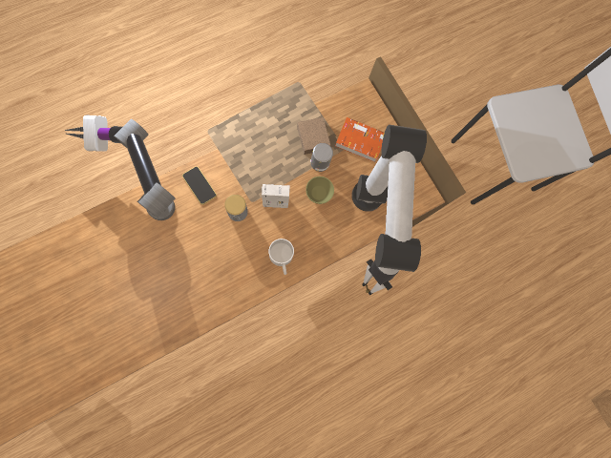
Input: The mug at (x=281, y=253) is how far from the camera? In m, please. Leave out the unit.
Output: 1.54
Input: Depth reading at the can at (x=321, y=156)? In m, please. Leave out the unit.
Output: 1.52
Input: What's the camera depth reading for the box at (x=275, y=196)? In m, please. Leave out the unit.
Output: 1.43
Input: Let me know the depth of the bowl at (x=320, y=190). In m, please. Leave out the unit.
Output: 1.60
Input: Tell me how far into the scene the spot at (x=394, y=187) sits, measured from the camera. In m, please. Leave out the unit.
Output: 1.14
